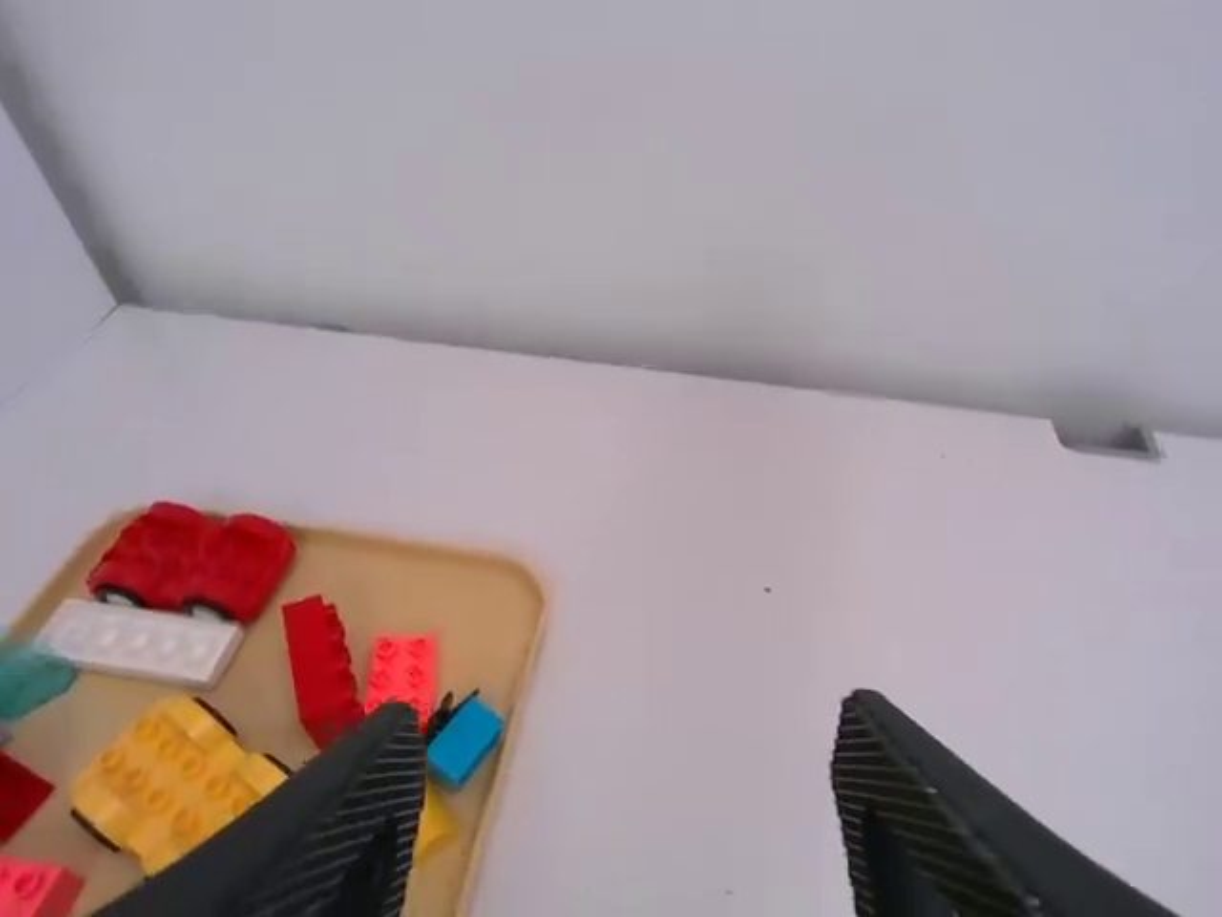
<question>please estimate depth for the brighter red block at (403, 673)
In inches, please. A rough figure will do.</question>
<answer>around 14 inches</answer>
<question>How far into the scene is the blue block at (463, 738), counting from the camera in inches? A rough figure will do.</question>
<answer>around 13 inches</answer>
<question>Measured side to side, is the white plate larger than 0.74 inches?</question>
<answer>yes</answer>
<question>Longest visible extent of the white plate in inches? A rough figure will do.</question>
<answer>around 4 inches</answer>
